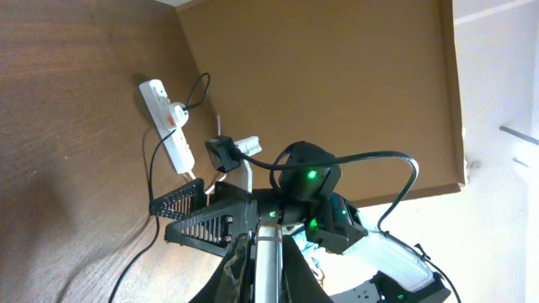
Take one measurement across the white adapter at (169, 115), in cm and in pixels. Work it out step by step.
Actual size ~ 20.3 cm
Opposite edges: (154, 79), (192, 167)
Size in pixels = sqrt((192 - 154)**2 + (167 - 79)**2) = 96 px
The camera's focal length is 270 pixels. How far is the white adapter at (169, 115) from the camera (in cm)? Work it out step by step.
Distance = focal length * actual size / size in pixels = 270 * 20.3 / 96 = 57.1 cm
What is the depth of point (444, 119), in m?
0.910
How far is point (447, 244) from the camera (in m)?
2.808
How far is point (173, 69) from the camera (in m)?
0.729
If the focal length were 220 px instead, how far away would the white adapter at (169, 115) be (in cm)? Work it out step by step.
Distance = focal length * actual size / size in pixels = 220 * 20.3 / 96 = 46.5 cm
